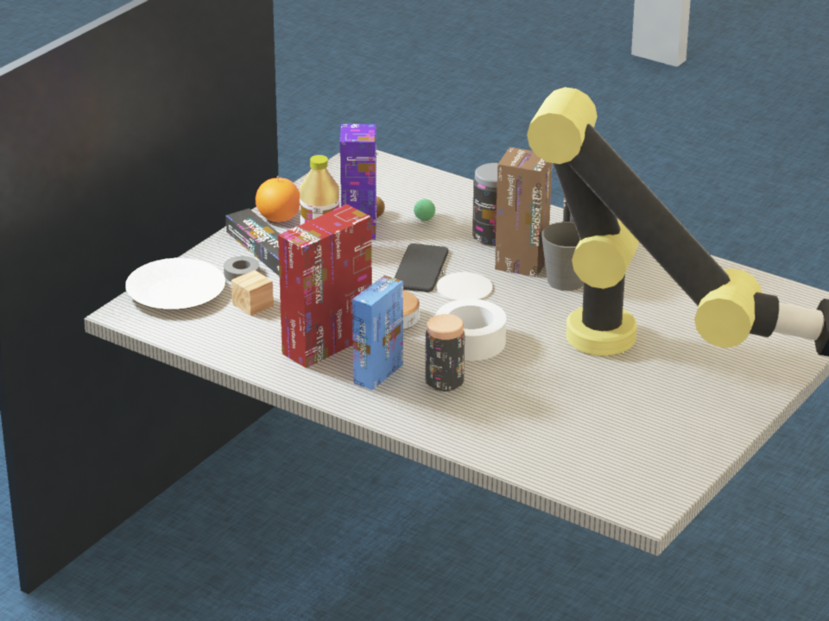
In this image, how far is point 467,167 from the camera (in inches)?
221.80

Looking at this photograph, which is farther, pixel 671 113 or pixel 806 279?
pixel 671 113

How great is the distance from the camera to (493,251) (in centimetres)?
391.6

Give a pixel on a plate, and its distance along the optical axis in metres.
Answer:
(175, 283), 3.809 metres

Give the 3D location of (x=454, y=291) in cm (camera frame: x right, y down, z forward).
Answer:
(6.9, -3.2, 378.8)

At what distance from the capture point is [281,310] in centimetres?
357.8

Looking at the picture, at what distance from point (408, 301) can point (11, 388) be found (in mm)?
757

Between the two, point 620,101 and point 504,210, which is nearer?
point 504,210

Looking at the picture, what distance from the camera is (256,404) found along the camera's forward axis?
4635 mm

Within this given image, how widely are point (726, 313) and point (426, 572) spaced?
3.515 ft

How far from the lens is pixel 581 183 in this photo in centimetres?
349.7

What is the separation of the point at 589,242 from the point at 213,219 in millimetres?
1024

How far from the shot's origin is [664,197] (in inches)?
216.53

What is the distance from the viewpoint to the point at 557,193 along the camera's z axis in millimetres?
5517

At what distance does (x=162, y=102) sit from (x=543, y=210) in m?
0.76

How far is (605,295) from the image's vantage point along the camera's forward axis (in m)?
3.59

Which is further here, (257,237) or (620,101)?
(620,101)

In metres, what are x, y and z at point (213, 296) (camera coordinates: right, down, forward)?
(-0.339, -0.024, 3.741)
